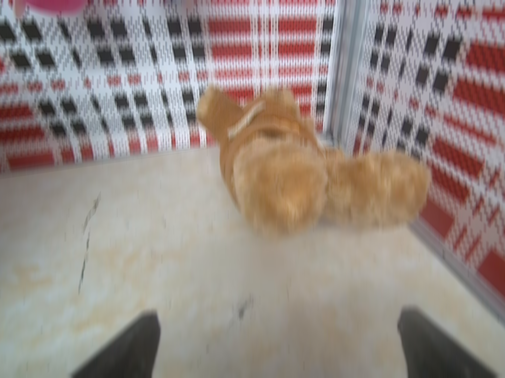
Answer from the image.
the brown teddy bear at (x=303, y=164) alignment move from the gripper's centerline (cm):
right by 1.6, up by 2.9
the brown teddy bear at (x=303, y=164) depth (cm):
16.4
